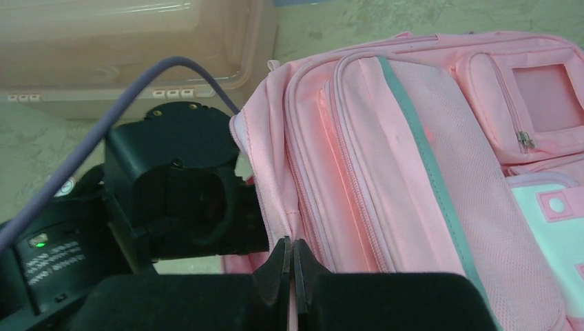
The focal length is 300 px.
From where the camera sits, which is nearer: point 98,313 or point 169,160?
point 98,313

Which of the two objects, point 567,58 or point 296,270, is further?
point 567,58

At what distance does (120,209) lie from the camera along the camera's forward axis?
0.162 meters

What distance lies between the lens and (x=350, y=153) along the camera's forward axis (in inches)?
7.36

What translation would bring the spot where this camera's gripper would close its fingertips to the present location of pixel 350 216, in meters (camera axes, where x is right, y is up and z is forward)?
(0.035, 0.007, 0.036)

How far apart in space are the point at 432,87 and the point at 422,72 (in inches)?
0.62

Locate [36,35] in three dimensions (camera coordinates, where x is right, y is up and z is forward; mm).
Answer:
(-275, 141, 312)

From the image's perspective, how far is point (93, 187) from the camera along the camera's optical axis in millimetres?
180

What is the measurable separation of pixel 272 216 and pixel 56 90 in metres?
0.426

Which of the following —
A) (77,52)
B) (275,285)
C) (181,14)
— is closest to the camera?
(275,285)

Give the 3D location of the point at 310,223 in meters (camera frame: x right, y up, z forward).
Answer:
(0.008, -0.032, 0.178)

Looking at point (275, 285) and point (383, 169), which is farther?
point (383, 169)

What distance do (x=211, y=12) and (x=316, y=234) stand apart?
0.240m

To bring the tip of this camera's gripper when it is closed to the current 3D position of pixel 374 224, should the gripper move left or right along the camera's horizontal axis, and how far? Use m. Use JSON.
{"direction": "right", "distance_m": 0.048}

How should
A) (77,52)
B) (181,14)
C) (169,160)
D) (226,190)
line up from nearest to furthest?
(169,160) < (226,190) < (181,14) < (77,52)

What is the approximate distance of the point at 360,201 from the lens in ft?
0.590

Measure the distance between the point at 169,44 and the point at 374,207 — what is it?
0.837 ft

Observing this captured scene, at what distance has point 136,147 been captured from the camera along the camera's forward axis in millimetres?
148

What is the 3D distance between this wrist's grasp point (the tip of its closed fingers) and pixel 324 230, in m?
0.033

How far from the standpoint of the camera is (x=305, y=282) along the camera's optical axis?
0.275ft

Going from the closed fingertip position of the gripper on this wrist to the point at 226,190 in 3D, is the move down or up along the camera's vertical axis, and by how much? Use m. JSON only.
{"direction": "up", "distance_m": 0.024}

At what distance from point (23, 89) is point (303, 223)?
485 mm

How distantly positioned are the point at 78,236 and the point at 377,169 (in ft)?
0.566

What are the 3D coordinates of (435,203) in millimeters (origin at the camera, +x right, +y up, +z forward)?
(86, -21, 185)

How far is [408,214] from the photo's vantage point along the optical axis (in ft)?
0.596

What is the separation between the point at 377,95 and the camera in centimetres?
21.1

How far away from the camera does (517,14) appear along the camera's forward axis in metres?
0.424
